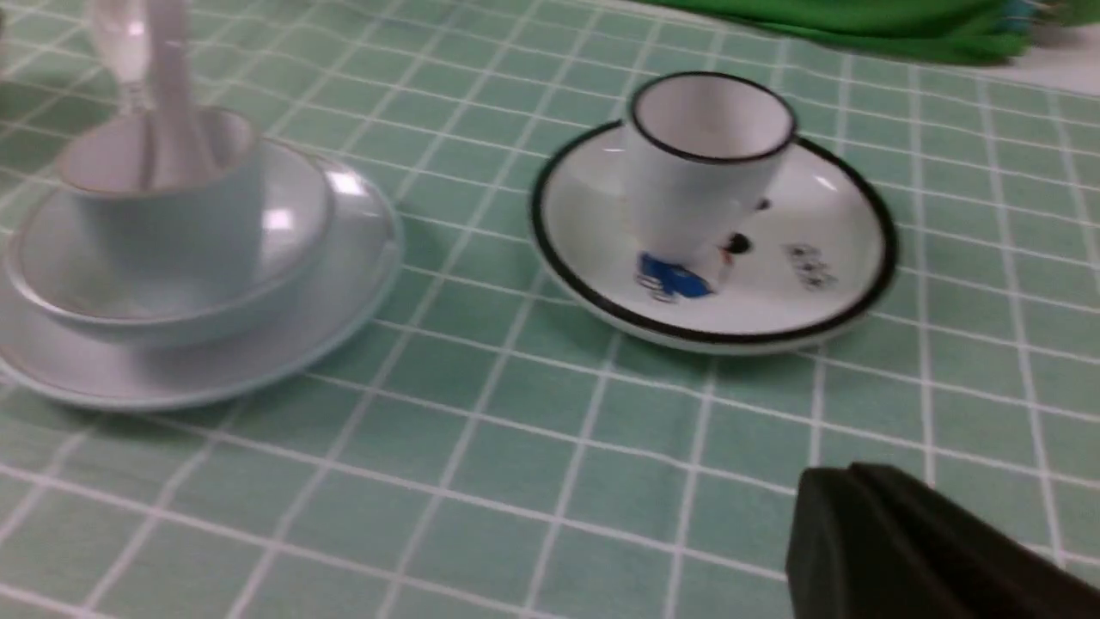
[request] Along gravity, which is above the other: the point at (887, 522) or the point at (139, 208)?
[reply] It's the point at (887, 522).
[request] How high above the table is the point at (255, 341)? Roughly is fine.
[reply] It's 17 mm up.
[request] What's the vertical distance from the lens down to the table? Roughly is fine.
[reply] The camera is at 276 mm.
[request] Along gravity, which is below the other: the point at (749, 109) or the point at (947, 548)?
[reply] The point at (749, 109) is lower.
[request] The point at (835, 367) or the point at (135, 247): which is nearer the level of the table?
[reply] It's the point at (835, 367).
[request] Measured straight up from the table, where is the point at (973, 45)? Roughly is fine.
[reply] Its height is 16 mm.
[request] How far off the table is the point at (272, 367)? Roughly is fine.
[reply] Its height is 17 mm.
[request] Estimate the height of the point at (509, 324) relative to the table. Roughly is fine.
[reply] Its height is 0 mm.
